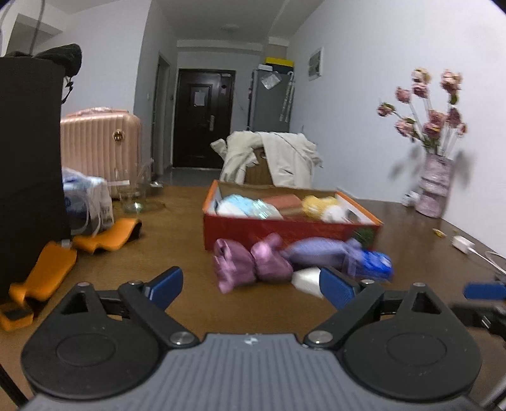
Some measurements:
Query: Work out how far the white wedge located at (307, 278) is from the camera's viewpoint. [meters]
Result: The camera is 0.315 meters from the white wedge located at (307, 278).
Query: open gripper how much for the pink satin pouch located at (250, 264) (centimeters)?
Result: Somewhere near 5.3 centimeters.
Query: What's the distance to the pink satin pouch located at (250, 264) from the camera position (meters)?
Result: Somewhere near 0.313 meters.
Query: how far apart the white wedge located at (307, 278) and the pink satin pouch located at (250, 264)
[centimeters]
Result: Best guess: 8.3 centimeters.
